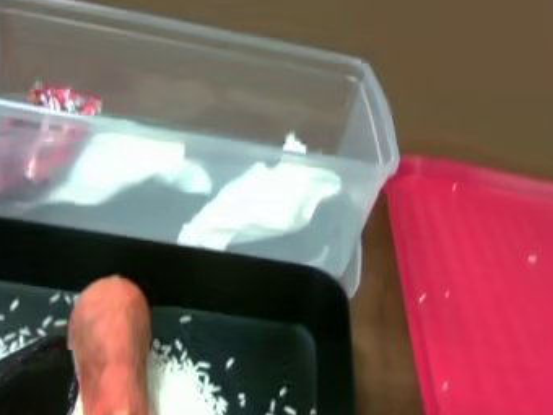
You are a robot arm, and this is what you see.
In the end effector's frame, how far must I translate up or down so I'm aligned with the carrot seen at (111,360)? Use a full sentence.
The up/down offset of the carrot seen at (111,360) from the tool axis, in the gripper frame, is 10.6 cm down.
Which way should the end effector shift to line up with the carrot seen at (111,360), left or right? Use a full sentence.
To grasp the carrot seen at (111,360), the jaws have to slide left.
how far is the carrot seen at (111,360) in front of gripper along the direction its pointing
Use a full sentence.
Along the gripper's pointing direction, the carrot seen at (111,360) lies ahead of the fingertips by 10.5 cm.
